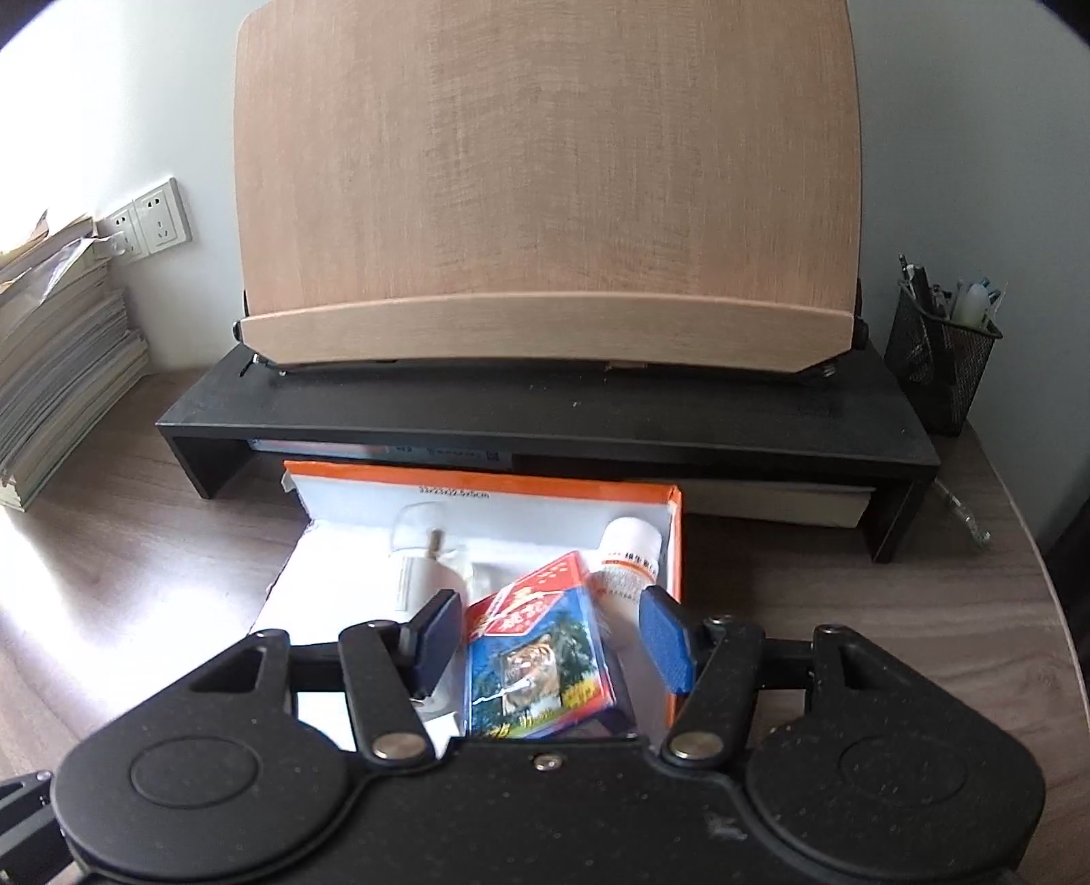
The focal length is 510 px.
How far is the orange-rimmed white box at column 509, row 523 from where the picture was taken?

10.5 inches.

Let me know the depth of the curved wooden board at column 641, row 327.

9.7 inches.

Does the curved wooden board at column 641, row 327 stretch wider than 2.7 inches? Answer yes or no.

No.

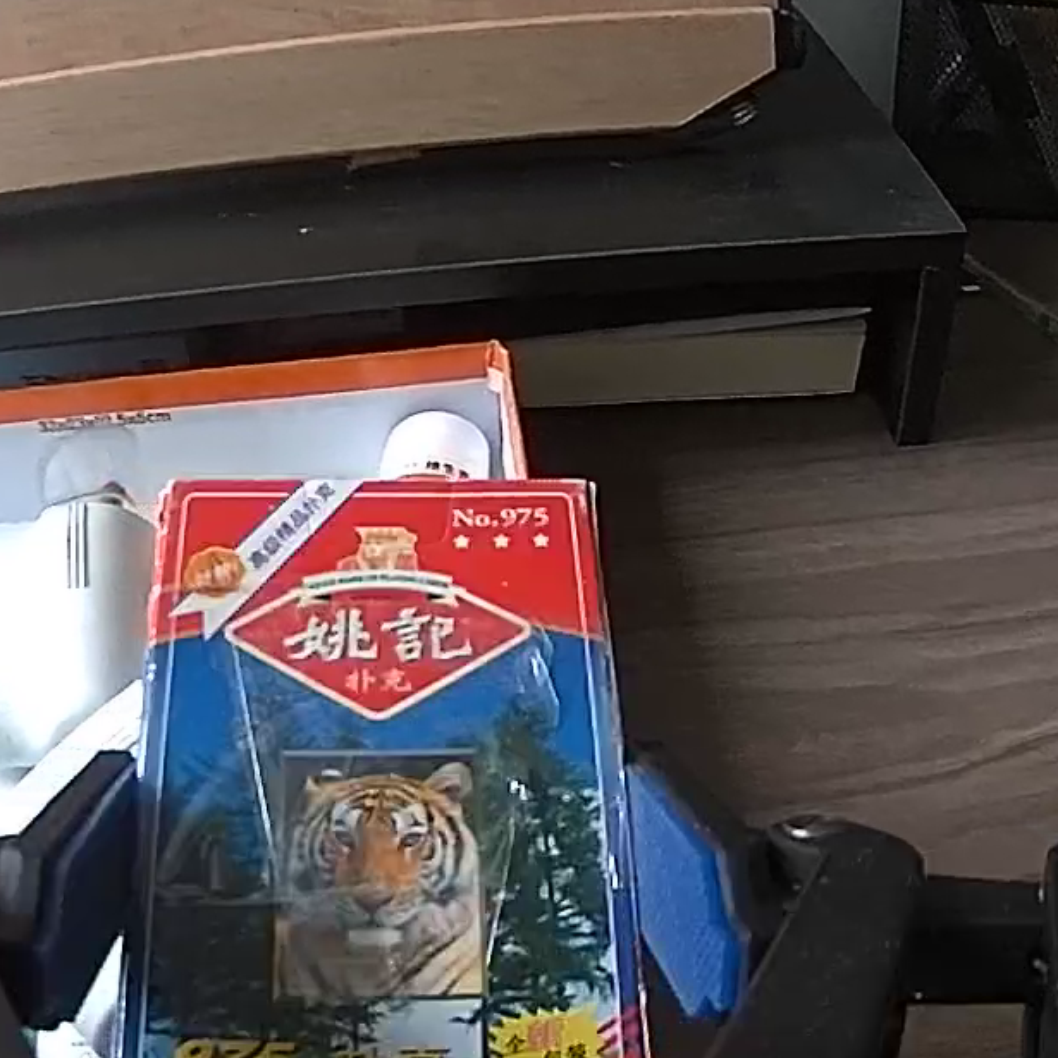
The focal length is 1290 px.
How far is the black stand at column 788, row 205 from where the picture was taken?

13.6 inches.

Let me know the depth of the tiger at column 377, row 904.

4.8 inches.

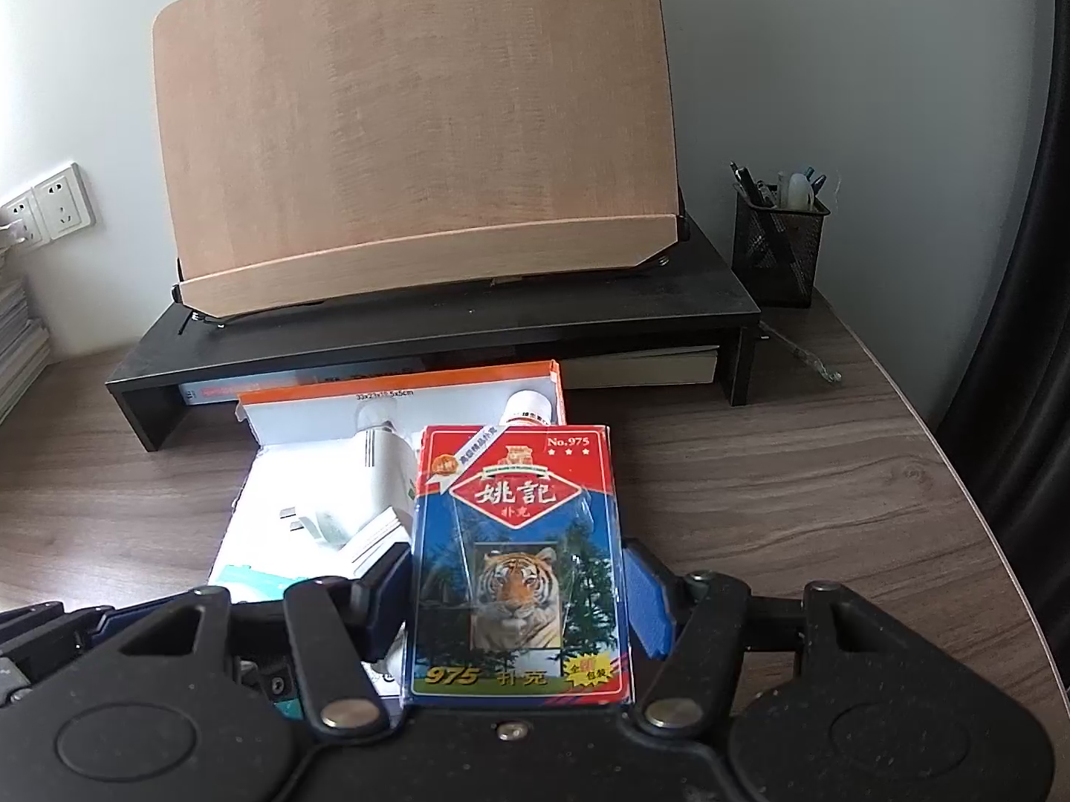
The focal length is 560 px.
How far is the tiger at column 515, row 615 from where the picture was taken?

4.8 inches.

